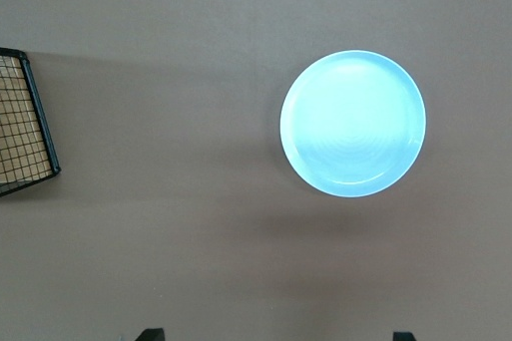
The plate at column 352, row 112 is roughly 7.3 inches across.
